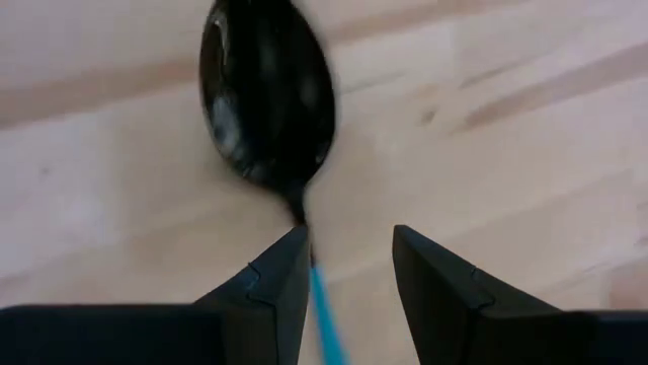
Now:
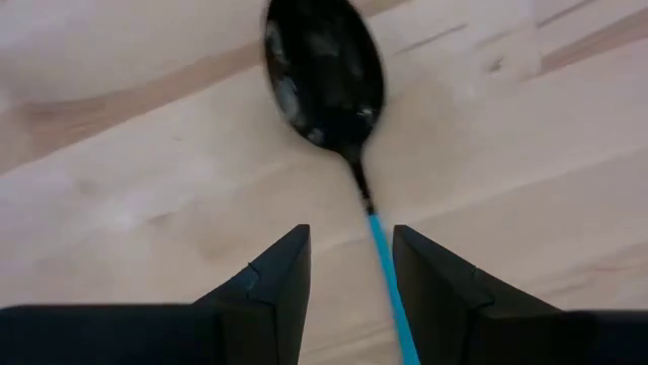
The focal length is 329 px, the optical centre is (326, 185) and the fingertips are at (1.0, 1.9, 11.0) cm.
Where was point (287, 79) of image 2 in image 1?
[230, 97]
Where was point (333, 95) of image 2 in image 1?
[281, 122]
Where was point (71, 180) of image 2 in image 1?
out of view
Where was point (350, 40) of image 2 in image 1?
[306, 60]
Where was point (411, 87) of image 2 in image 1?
[349, 132]
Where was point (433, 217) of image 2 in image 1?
[367, 269]
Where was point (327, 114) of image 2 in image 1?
[274, 142]
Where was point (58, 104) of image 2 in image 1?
out of view
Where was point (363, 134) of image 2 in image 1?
[312, 170]
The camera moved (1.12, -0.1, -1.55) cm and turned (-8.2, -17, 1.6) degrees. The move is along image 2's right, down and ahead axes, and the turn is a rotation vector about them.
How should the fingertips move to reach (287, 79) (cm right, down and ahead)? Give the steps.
Same point in image 1: (230, 97)
Lens distortion: small
Corrected for the turn = (230, 97) rotated by (8.2, 17, -1.6) degrees = (325, 50)
Disparity in x = 325 − 287 = 38 px
Pixels from centre = 325 − 326 = -1 px
Depth = (focal length × move right − pixels from centre × move ahead) / disparity = (329 × 1.12 − (-1) × (-1.55)) / 38 = (368.48 − 1.55) / 38 = 366.93 / 38 = 9.7 cm
Right of the camera = (x − centre x) × depth / focal length = (287 − 326) × 9.7 / 329 = -1.1 cm
Down from the camera = (y − centre y) × depth / focal length = (79 − 185) × 9.7 / 329 = -3.1 cm
Offset = (right, down, depth) − fingertips = (-1.1, -3.1, 9.7) − (1.0, 1.9, 11.0) = (-2.1, -5.0, -1.3) cm
Between the fingers? no
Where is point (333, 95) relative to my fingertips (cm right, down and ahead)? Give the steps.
Same point in image 1: (281, 122)
Lens distortion: small
Corrected for the turn = (281, 122) rotated by (8.2, 17, -1.6) degrees = (377, 71)
Disparity in x = 377 − 333 = 44 px
Pixels from centre = 377 − 326 = 51 px
Depth = (focal length × move right − pixels from centre × move ahead) / disparity = (329 × 1.12 − 51 × (-1.55)) / 44 = (368.48 − (-79.05)) / 44 = 447.53 / 44 = 10.2 cm
Right of the camera = (x − centre x) × depth / focal length = (333 − 326) × 10.2 / 329 = 0.2 cm
Down from the camera = (y − centre y) × depth / focal length = (95 − 185) × 10.2 / 329 = -2.8 cm
Offset = (right, down, depth) − fingertips = (0.2, -2.8, 10.2) − (1.0, 1.9, 11.0) = (-0.8, -4.7, -0.8) cm
Between the fingers? no
